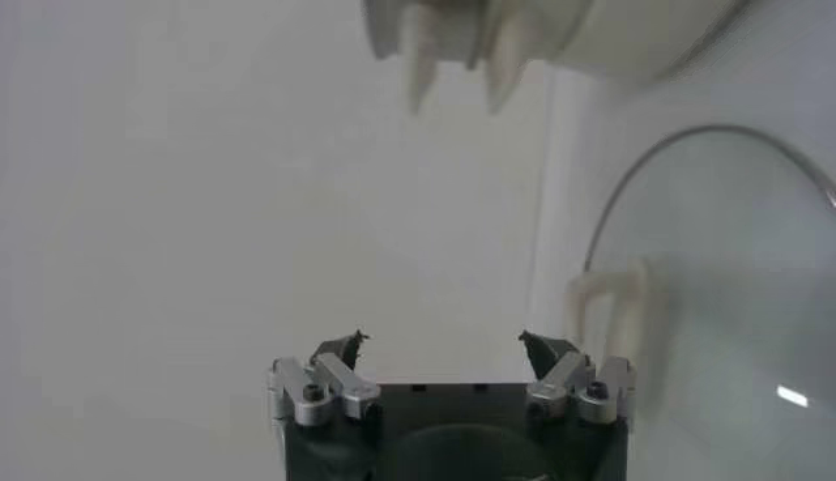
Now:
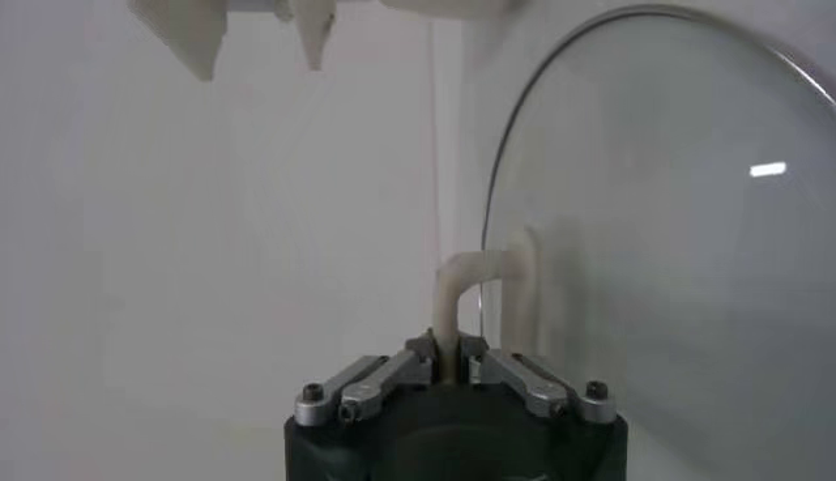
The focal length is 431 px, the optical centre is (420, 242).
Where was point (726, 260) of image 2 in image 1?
[787, 309]
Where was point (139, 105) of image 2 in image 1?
[306, 98]
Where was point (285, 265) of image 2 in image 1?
[403, 243]
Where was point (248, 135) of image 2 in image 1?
[388, 130]
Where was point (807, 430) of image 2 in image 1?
[818, 414]
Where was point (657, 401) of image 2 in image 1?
[723, 390]
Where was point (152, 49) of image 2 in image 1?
[321, 52]
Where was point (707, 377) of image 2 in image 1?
[761, 378]
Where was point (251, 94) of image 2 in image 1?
[394, 96]
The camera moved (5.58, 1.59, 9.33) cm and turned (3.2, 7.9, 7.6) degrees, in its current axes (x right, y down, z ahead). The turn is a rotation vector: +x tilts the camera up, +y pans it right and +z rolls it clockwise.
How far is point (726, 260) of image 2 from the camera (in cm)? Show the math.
In image 1: (787, 309)
Lens distortion: small
With the camera's turn undone = (787, 309) rotated by (-3.2, -7.9, -7.6) degrees = (703, 285)
Disparity in y = 285 - 260 = 25 px
Pixels from centre = 285 - 242 = 43 px
Depth = (focal length × move down - pixels from centre × move ahead) / disparity = (431 × 1.59 - 43 × 9.33) / 25 = (685.29 - 401.19) / 25 = 284.1 / 25 = 11.4 cm
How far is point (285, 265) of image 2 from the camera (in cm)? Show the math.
In image 1: (403, 243)
Lens distortion: small
With the camera's turn undone = (403, 243) rotated by (-3.2, -7.9, -7.6) degrees = (345, 274)
Disparity in x = 345 - 285 = 60 px
Pixels from centre = 345 - 420 = -75 px
Depth = (focal length × move right - pixels from centre × move ahead) / disparity = (431 × 5.58 - (-75) × 9.33) / 60 = (2404.98 - (-699.75)) / 60 = 3104.73 / 60 = 51.7 cm
